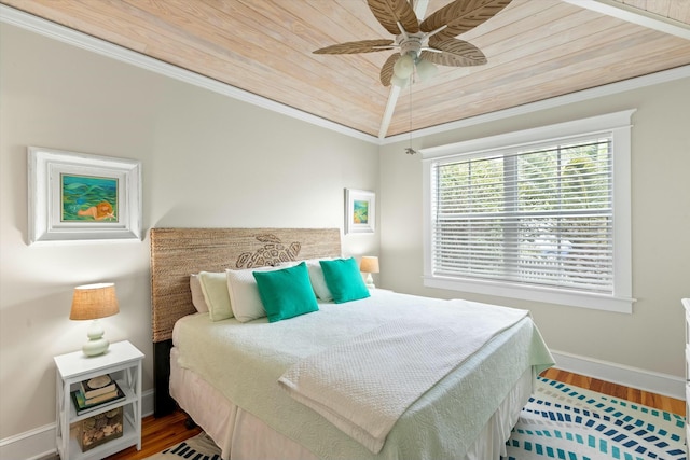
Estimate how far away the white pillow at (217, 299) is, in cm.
239.5
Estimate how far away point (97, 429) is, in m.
1.924
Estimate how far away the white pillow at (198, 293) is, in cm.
248.8
